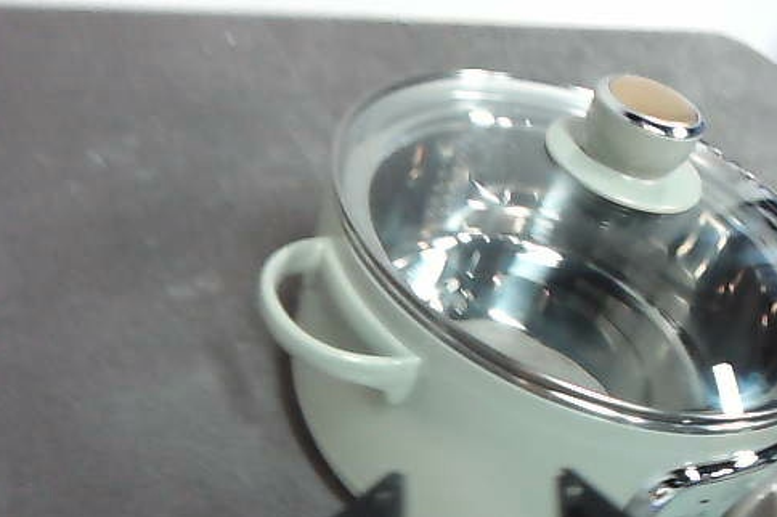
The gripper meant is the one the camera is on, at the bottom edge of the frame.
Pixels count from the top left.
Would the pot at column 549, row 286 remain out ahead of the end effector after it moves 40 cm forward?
no
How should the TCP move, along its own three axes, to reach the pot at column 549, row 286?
4.3 cm to the right; 5.1 cm down; 32.4 cm forward
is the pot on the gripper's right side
yes
